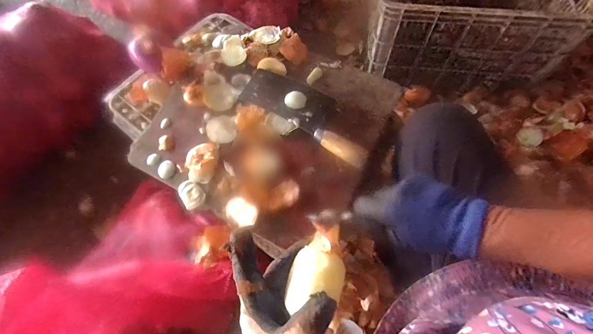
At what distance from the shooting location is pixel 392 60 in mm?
781

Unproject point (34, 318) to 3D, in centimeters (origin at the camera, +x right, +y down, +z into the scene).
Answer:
(-40.9, 23.7, 48.6)

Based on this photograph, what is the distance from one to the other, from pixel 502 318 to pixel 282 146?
36.5 cm

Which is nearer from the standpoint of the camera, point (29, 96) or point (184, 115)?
point (184, 115)

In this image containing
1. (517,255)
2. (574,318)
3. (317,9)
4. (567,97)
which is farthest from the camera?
(317,9)

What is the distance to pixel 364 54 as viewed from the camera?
878 millimetres

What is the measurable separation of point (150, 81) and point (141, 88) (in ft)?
0.071

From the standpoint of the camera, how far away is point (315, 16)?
3.166 ft

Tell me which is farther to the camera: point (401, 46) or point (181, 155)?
point (401, 46)

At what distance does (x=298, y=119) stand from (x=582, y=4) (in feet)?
2.020

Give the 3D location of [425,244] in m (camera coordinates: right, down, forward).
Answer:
(0.135, 0.081, 0.325)

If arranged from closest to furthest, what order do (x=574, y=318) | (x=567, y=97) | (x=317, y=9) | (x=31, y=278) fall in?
(x=574, y=318) → (x=31, y=278) → (x=567, y=97) → (x=317, y=9)

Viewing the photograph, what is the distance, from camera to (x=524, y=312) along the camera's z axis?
22.9 cm

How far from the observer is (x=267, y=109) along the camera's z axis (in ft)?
1.762

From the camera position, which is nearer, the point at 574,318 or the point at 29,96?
the point at 574,318

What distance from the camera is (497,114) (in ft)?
2.682

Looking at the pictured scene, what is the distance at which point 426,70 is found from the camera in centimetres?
76.5

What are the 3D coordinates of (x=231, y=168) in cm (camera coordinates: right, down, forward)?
(-10.5, 0.2, 50.6)

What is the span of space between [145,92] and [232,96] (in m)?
0.171

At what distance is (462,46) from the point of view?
2.323 feet

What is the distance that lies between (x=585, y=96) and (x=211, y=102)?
81.7 centimetres

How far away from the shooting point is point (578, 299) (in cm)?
33.5

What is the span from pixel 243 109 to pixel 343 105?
17.6cm
